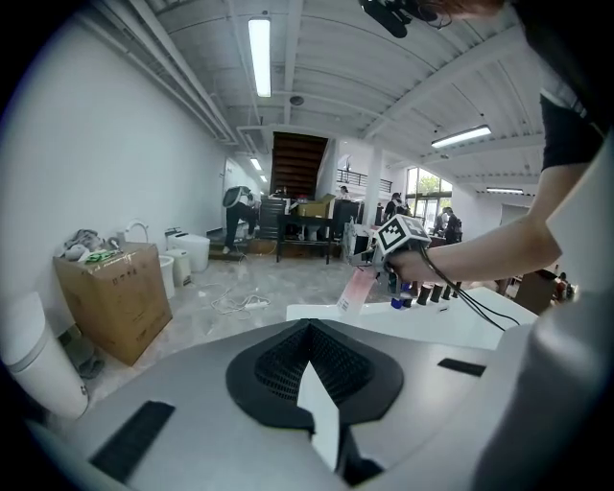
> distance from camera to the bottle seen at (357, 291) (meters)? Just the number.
0.39
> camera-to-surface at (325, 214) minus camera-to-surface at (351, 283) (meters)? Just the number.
2.69
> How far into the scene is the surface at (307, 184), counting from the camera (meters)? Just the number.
4.24
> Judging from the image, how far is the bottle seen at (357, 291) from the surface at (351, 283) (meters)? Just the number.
0.03
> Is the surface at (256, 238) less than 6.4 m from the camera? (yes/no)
Yes
